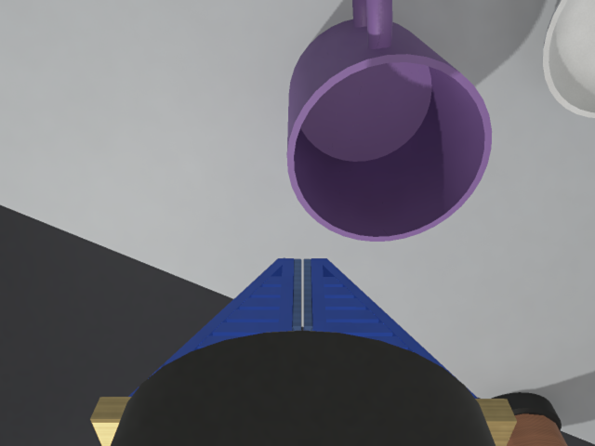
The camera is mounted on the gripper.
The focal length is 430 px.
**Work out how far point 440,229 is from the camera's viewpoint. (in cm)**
roughly 31.8 cm

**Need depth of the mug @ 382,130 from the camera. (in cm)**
roughly 27.1 cm

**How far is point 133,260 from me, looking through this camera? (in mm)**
roughly 1242 mm

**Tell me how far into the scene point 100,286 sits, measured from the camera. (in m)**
roughly 1.297 m

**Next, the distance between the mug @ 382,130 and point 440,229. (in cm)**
roughly 9.4 cm

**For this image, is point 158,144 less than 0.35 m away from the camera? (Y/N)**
Y

